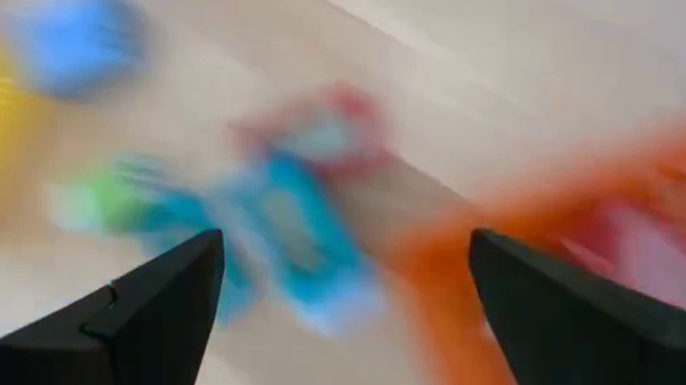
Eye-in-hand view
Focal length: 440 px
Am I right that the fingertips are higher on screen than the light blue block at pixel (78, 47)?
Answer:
No
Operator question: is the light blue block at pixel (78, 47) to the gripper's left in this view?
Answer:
Yes
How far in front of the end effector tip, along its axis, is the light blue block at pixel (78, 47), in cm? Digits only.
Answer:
16.0
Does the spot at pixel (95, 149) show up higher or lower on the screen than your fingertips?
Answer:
Higher
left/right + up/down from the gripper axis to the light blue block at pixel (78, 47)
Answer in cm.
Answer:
14.4 left, 3.7 up
